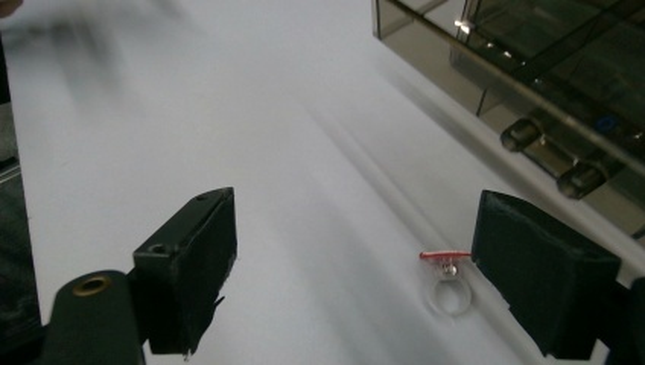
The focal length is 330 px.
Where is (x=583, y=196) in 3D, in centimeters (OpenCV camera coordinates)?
(8.7, 0.5, 10.9)

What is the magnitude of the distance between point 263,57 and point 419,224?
20.0cm

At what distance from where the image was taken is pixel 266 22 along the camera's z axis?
32.0 cm

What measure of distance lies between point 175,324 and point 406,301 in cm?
13.4

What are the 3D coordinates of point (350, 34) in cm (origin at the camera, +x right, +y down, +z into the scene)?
(2.5, -13.2, 29.3)

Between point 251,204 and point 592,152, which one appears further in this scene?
point 251,204

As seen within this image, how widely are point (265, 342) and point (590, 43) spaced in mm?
226

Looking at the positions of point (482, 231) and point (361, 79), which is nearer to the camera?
point (482, 231)

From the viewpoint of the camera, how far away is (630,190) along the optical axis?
104 millimetres

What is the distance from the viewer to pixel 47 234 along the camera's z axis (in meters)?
0.226

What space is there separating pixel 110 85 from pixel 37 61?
10.9cm

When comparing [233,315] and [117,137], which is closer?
[233,315]

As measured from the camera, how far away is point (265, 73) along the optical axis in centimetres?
28.1

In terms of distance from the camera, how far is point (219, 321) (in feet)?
0.595

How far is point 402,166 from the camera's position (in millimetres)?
216

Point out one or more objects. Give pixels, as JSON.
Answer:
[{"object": "drawer box", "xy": [533, 69]}]

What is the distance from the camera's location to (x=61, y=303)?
58 mm

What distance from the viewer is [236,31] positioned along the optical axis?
319 millimetres
